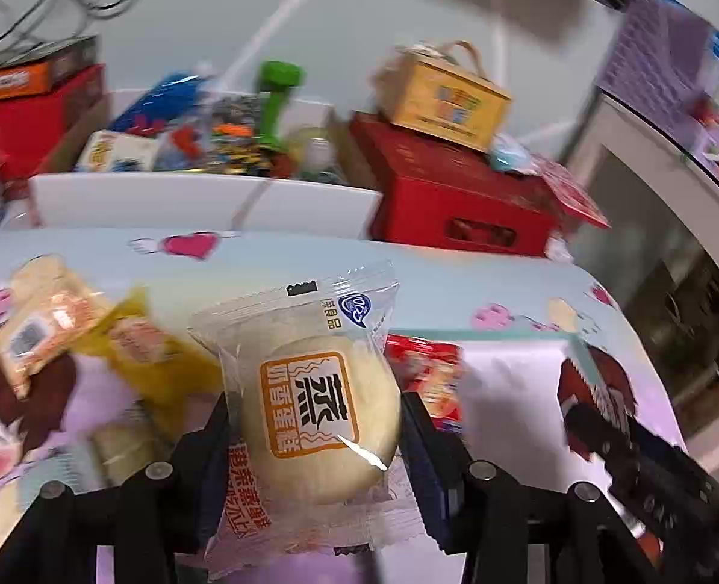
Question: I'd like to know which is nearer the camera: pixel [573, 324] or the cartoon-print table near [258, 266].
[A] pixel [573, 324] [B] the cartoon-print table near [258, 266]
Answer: B

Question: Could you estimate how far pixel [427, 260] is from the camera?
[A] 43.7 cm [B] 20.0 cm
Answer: A

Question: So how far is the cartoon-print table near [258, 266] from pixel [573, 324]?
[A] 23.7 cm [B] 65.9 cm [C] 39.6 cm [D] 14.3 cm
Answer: C

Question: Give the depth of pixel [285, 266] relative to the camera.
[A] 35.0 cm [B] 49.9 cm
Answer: A

